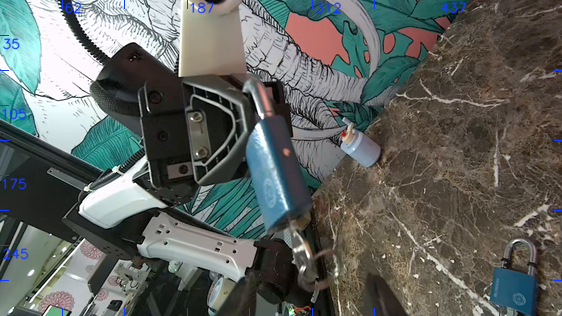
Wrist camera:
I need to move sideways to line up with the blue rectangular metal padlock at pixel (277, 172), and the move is 0.4 inches left.
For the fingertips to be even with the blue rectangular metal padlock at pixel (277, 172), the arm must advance 0.7 inches.
